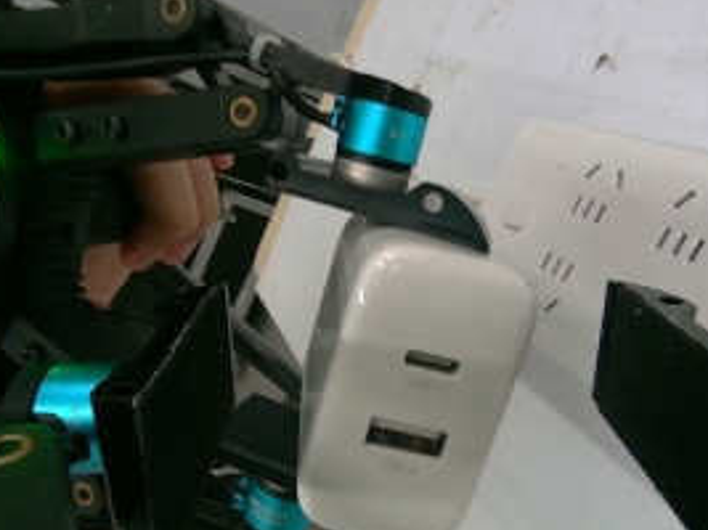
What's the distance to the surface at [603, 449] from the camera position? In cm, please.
21.9 cm
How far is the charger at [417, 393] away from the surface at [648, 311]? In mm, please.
46 mm
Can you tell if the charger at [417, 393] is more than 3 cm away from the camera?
yes
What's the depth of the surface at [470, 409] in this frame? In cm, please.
7.4 cm
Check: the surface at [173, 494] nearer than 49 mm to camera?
no
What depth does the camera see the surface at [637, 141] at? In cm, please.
21.5 cm
